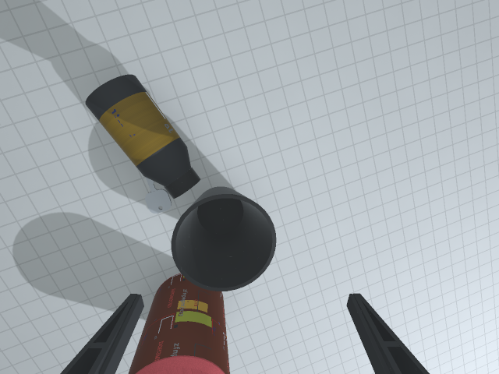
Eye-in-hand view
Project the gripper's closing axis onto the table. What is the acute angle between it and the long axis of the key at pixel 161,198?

75 deg

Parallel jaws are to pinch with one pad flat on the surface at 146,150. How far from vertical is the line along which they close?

6 deg

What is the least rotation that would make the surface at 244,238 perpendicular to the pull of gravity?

82 deg

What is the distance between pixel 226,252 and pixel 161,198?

8.2 cm

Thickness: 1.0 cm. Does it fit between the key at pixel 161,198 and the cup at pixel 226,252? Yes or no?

yes

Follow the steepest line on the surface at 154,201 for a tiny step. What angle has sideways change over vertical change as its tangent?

90 deg

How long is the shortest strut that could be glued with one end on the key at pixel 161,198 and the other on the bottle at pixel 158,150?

0.8 cm

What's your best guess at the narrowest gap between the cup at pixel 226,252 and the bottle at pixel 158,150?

1.0 cm

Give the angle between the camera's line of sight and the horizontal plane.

75 deg

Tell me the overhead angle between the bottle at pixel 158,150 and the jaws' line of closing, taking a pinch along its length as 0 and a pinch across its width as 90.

56 deg

